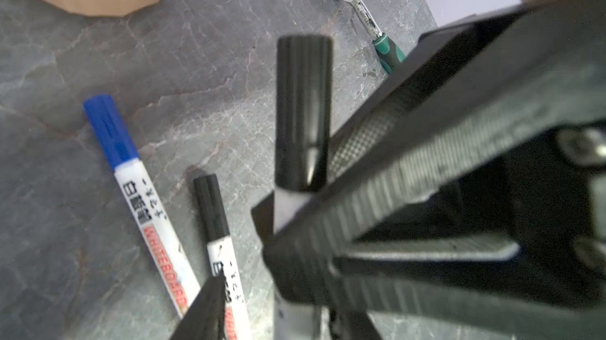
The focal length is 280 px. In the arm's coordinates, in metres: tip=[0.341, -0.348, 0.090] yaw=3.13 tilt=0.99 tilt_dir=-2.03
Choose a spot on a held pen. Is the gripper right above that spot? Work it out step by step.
Held pen: at (302, 115)
Spot straight below the gripper: (268, 294)
Error right in the picture ≈ -0.021 m (measured in the arm's xy plane; from this camera angle, the point appears right of the landing spot)
Error up in the picture ≈ 0.039 m
Picture right, in the arm's axes = (cos(yaw), sin(yaw)) = (cos(3.13), sin(3.13)) = (-1.000, 0.012)
Picture up, in the arm's axes = (-sin(yaw), cos(yaw)) = (-0.012, -1.000)
Move = error right × picture right + error up × picture up = -0.021 × (-1.000, 0.012) + 0.039 × (-0.012, -1.000) = (0.021, -0.039) m
New position = tip + move = (0.341, -0.348) + (0.021, -0.039) = (0.362, -0.387) m
Distance to move = √(0.021² + (-0.039)²) = 0.044 m
Lined up (within 0.02 m)? 0.044 ≥ 0.02, so no
